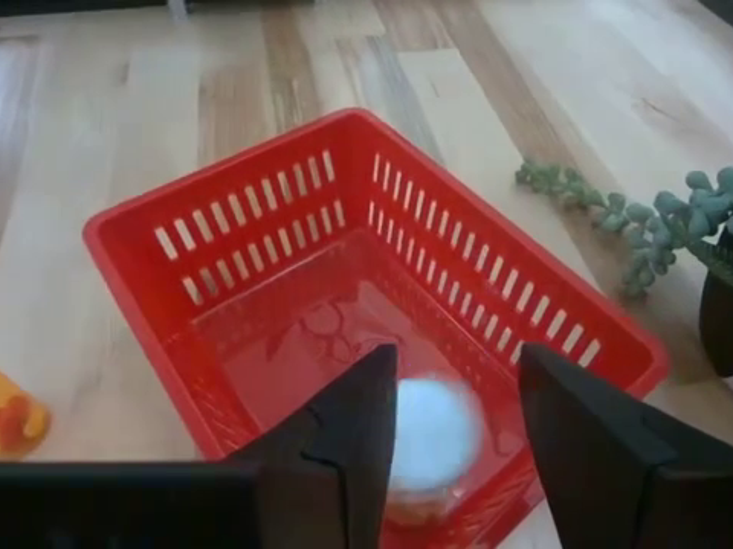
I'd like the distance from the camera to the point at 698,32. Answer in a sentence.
It's about 35.5 centimeters away.
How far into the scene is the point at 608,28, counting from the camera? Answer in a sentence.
It's roughly 36.3 centimeters from the lens.
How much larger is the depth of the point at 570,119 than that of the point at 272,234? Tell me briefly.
About 8.1 centimeters.
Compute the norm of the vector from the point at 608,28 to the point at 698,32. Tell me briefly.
About 6.9 centimeters apart.
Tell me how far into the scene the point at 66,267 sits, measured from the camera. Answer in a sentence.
The camera is 23.5 centimeters from the point at 66,267.
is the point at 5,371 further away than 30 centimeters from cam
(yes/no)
no
